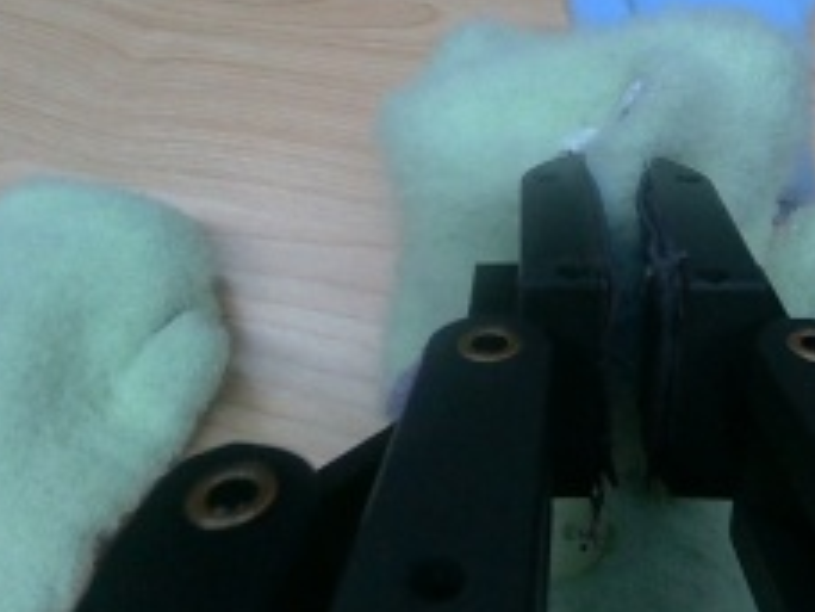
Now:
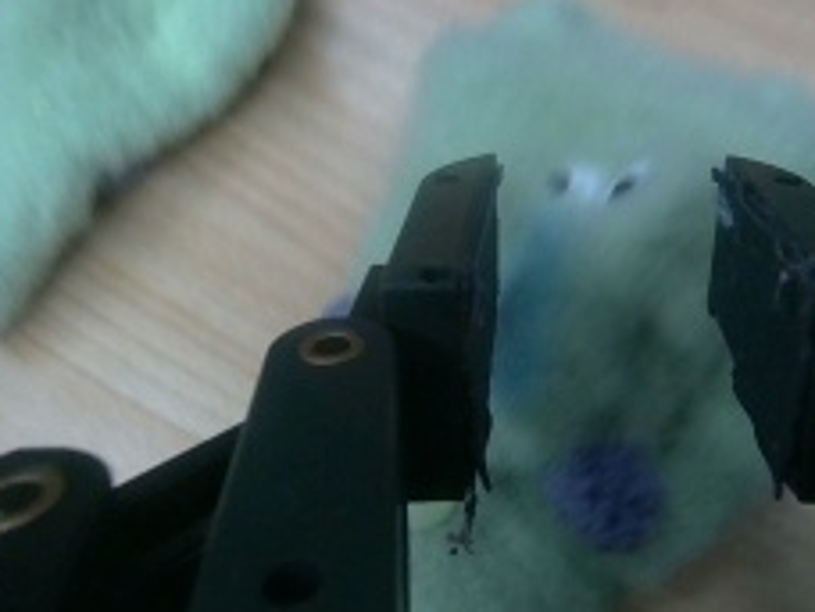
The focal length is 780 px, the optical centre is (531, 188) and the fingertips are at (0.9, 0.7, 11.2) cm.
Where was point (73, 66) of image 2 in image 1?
[55, 451]
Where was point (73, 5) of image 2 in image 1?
[43, 398]
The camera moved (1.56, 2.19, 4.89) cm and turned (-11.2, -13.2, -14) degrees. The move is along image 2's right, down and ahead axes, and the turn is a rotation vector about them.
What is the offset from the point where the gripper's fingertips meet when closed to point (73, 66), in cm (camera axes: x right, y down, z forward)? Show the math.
Match in image 1: (55, 451)
Lens distortion: small
Without the rotation = (55, 451) rotated by (11.2, 13.2, 14) degrees = (259, 187)
Disparity in x = 259 - 73 = 186 px
Pixels from centre = 259 - 531 = -272 px
Depth = (focal length × move right - pixels from centre × move ahead) / disparity = (780 × 1.56 - (-272) × 4.89) / 186 = (1216.8 - (-1330.08)) / 186 = 2546.88 / 186 = 13.7 cm
Right of the camera = (x - centre x) × depth / focal length = (73 - 531) × 13.7 / 780 = -8.0 cm
Down from the camera = (y - centre y) × depth / focal length = (66 - 188) × 13.7 / 780 = -2.1 cm
From the fingertips = (right, down, depth) - fingertips = (-8.0, -2.1, 13.7) - (0.9, 0.7, 11.2) = (-8.9, -2.8, 2.5) cm
If I closed now, would that point be between the fingertips? no
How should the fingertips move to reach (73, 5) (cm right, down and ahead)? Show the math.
Match in image 1: (43, 398)
Lens distortion: small
Without the rotation = (43, 398) rotated by (11.2, 13.2, 14) degrees = (257, 140)
Disparity in x = 257 - 73 = 184 px
Pixels from centre = 257 - 531 = -274 px
Depth = (focal length × move right - pixels from centre × move ahead) / disparity = (780 × 1.56 - (-274) × 4.89) / 184 = (1216.8 - (-1339.86)) / 184 = 2556.66 / 184 = 13.9 cm
Right of the camera = (x - centre x) × depth / focal length = (73 - 531) × 13.9 / 780 = -8.2 cm
Down from the camera = (y - centre y) × depth / focal length = (5 - 188) × 13.9 / 780 = -3.3 cm
From the fingertips = (right, down, depth) - fingertips = (-8.2, -3.3, 13.9) - (0.9, 0.7, 11.2) = (-9.1, -4.0, 2.7) cm
If I closed now, would that point be between the fingertips? no
